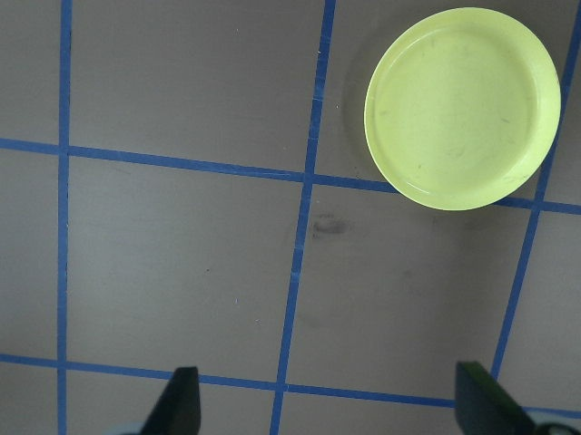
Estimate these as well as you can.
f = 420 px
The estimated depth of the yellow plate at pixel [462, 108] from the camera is 41 cm.
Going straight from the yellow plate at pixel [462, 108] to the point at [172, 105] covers 28 cm.
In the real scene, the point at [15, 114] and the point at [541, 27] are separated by 52 cm, point to point.
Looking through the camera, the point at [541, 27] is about 40 cm away.
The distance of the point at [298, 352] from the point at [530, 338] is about 26 cm.
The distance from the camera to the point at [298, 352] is 47 cm.
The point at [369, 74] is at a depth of 41 cm.
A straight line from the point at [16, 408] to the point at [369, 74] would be 54 cm long.
